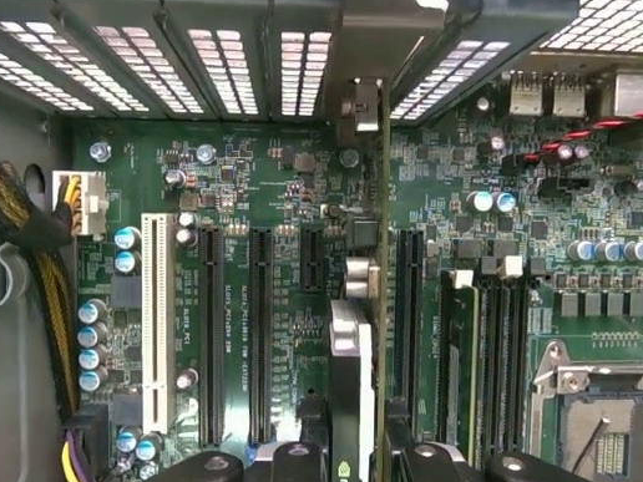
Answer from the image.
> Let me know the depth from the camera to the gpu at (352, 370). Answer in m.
0.124 metres
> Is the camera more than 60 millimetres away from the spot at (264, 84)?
yes
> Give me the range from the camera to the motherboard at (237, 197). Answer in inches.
8.0 inches
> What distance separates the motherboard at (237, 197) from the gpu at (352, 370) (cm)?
10.3 centimetres
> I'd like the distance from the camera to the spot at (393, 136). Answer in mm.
207 millimetres
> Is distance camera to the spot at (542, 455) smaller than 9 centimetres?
no
